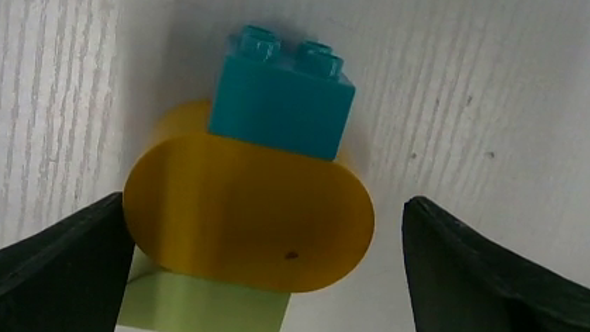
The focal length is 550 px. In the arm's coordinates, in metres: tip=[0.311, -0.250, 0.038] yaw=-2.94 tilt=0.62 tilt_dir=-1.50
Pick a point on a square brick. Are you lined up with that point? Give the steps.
Square brick: pixel (280, 96)
Going straight down, the gripper lands at: (265, 206)
Offset right in the picture ≈ 0.003 m
Offset up in the picture ≈ 0.032 m
Picture right, in the arm's axes = (cos(yaw), sin(yaw)) = (cos(-2.94), sin(-2.94)) = (-0.980, -0.200)
Picture up, in the arm's axes = (-sin(yaw), cos(yaw)) = (0.200, -0.980)
Move = offset right × picture right + offset up × picture up = 0.003 × (-0.980, -0.200) + 0.032 × (0.200, -0.980) = (0.003, -0.032) m
Target = tip + move = (0.311, -0.250) + (0.003, -0.032) = (0.314, -0.282) m
Distance to move = √(0.003² + (-0.032)²) = 0.032 m
Lined up (within 0.02 m)? 0.032 ≥ 0.02, so no
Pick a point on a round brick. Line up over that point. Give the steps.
Round brick: pixel (251, 217)
Going straight down, the gripper lands at: (265, 206)
Offset right in the picture ≈ -0.004 m
Offset up in the picture ≈ 0.002 m
Picture right, in the arm's axes = (cos(yaw), sin(yaw)) = (cos(-2.94), sin(-2.94)) = (-0.980, -0.200)
Picture up, in the arm's axes = (-sin(yaw), cos(yaw)) = (0.200, -0.980)
Move = offset right × picture right + offset up × picture up = -0.004 × (-0.980, -0.200) + 0.002 × (0.200, -0.980) = (0.004, -0.001) m
Target = tip + move = (0.311, -0.250) + (0.004, -0.001) = (0.315, -0.251) m
Distance to move = √(0.004² + (-0.001)²) = 0.004 m
Lined up already (within 0.02 m)? 0.004 < 0.02, so yes
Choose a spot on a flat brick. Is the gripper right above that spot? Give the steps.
Flat brick: pixel (210, 308)
Going straight down, the gripper lands at: (265, 206)
Offset right in the picture ≈ -0.015 m
Offset up in the picture ≈ -0.029 m
Picture right, in the arm's axes = (cos(yaw), sin(yaw)) = (cos(-2.94), sin(-2.94)) = (-0.980, -0.200)
Picture up, in the arm's axes = (-sin(yaw), cos(yaw)) = (0.200, -0.980)
Move = offset right × picture right + offset up × picture up = -0.015 × (-0.980, -0.200) + (-0.029) × (0.200, -0.980) = (0.009, 0.031) m
Target = tip + move = (0.311, -0.250) + (0.009, 0.031) = (0.320, -0.219) m
Distance to move = √(0.009² + 0.031²) = 0.032 m
Lined up (within 0.02 m)? 0.032 ≥ 0.02, so no
